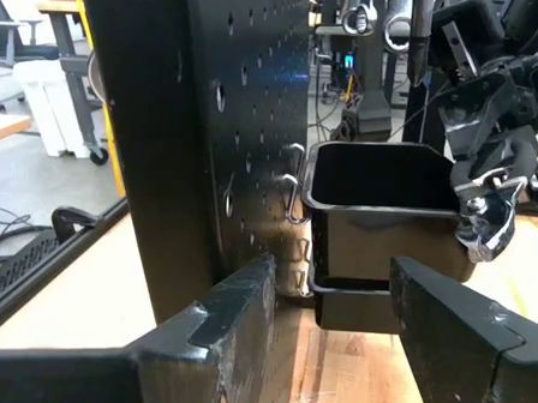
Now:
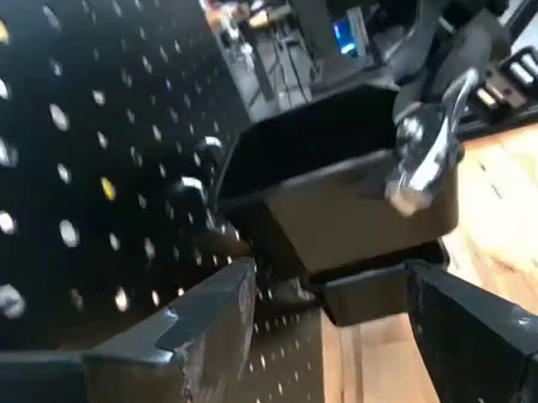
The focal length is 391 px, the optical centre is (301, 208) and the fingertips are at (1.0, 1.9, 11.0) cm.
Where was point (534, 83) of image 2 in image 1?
out of view
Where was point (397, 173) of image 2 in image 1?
[471, 234]
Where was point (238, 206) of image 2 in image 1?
[322, 211]
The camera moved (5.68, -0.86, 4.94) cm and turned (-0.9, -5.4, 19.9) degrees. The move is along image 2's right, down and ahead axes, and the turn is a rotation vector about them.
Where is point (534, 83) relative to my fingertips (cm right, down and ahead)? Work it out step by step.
Same point in image 1: out of view, so can't triangulate
Depth by eye ≈ 26.6 cm
Right of the camera ≈ 16.1 cm
Down from the camera ≈ -8.6 cm
From the fingertips = (right, down, depth) - fingertips = (16.1, -8.6, 26.6) - (1.0, 1.9, 11.0) = (15.1, -10.5, 15.6) cm
Is that point where the fingertips would close? no
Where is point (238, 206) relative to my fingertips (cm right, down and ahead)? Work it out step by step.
Same point in image 1: (322, 211)
Lens distortion: small
Corrected for the turn = (322, 211) rotated by (0.9, 5.4, -19.9) degrees = (357, 191)
Disparity in x = 357 - 238 = 119 px
Pixels from centre = 357 - 301 = 56 px
Depth = (focal length · move right - pixels from centre · move ahead) / disparity = (391 · 5.68 - 56 · 4.94) / 119 = (2220.88 - 276.64) / 119 = 1944.24 / 119 = 16.3 cm
Right of the camera = (x - centre x) · depth / focal length = (238 - 301) · 16.3 / 391 = -2.6 cm
Down from the camera = (y - centre y) · depth / focal length = (206 - 208) · 16.3 / 391 = -0.1 cm
From the fingertips = (right, down, depth) - fingertips = (-2.6, -0.1, 16.3) - (1.0, 1.9, 11.0) = (-3.6, -2.0, 5.3) cm
Is that point where the fingertips would close? no
